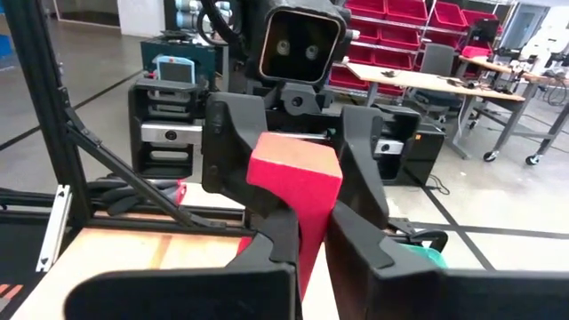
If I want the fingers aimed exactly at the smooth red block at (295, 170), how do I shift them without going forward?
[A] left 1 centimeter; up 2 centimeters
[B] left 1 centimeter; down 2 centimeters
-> A
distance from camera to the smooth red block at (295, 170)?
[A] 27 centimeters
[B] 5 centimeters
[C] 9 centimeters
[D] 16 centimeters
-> C
